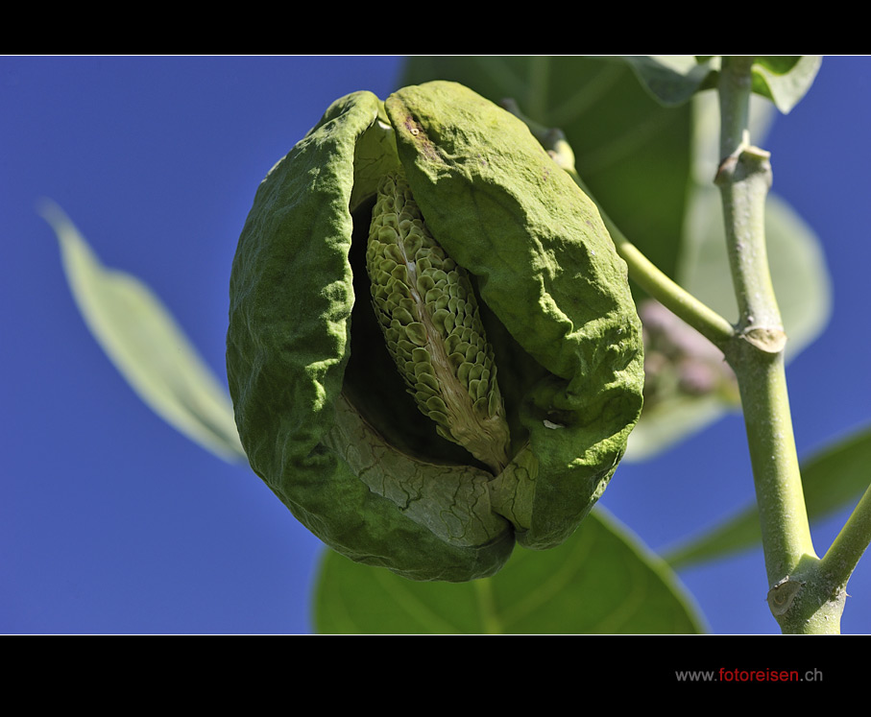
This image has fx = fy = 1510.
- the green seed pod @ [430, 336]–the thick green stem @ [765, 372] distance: 0.072 meters.
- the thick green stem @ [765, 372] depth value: 0.316 meters.
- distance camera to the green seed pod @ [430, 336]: 0.301 meters.
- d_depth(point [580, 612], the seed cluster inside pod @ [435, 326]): 0.151 meters.
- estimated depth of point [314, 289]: 0.279 meters.
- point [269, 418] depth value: 0.291 meters.
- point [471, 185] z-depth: 0.290 meters.
